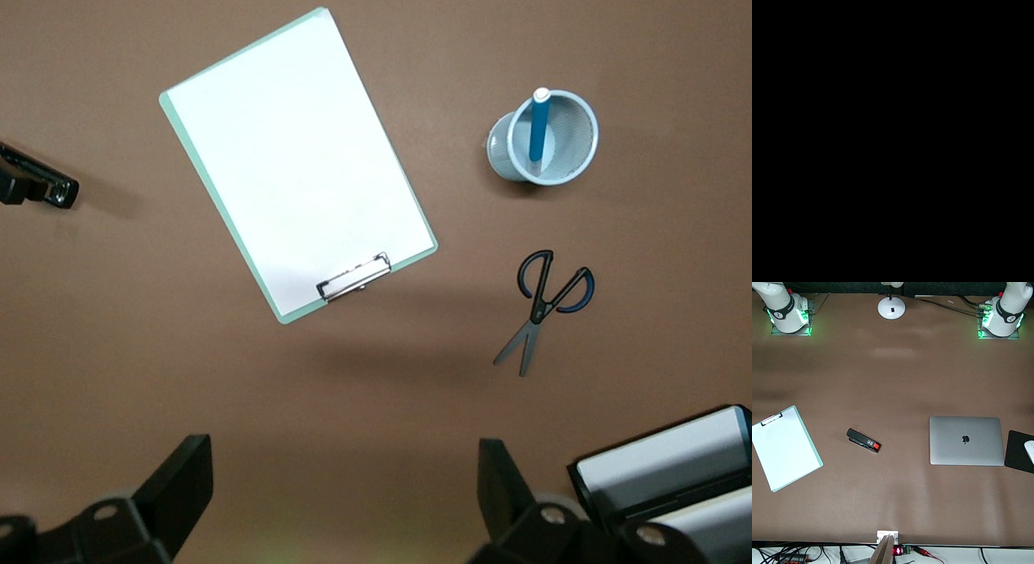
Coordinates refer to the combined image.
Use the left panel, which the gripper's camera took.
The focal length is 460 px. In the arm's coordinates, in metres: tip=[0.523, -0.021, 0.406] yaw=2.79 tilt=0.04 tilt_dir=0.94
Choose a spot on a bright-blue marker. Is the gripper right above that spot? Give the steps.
Bright-blue marker: at (538, 127)
Where the gripper would land: (370, 282)
Offset right in the picture ≈ 0.171 m
Offset up in the picture ≈ 0.167 m
Picture right, in the arm's axes = (cos(yaw), sin(yaw)) = (cos(2.79), sin(2.79)) = (-0.939, 0.344)
Picture up, in the arm's axes = (-sin(yaw), cos(yaw)) = (-0.344, -0.939)
Move = offset right × picture right + offset up × picture up = 0.171 × (-0.939, 0.344) + 0.167 × (-0.344, -0.939) = (-0.218, -0.098) m
New position = tip + move = (0.523, -0.021) + (-0.218, -0.098) = (0.305, -0.119) m
Distance to move = √((-0.218)² + (-0.098)²) = 0.239 m
Lined up (within 0.02 m)? 0.239 ≥ 0.02, so no
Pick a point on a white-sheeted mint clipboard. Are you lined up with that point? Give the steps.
White-sheeted mint clipboard: at (296, 157)
Where the gripper would land: (370, 282)
Offset right in the picture ≈ -0.085 m
Offset up in the picture ≈ 0.151 m
Picture right, in the arm's axes = (cos(yaw), sin(yaw)) = (cos(2.79), sin(2.79)) = (-0.939, 0.344)
Picture up, in the arm's axes = (-sin(yaw), cos(yaw)) = (-0.344, -0.939)
Move = offset right × picture right + offset up × picture up = -0.085 × (-0.939, 0.344) + 0.151 × (-0.344, -0.939) = (0.028, -0.171) m
New position = tip + move = (0.523, -0.021) + (0.028, -0.171) = (0.551, -0.192) m
Distance to move = √(0.028² + (-0.171)²) = 0.173 m
Lined up (within 0.02 m)? 0.173 ≥ 0.02, so no
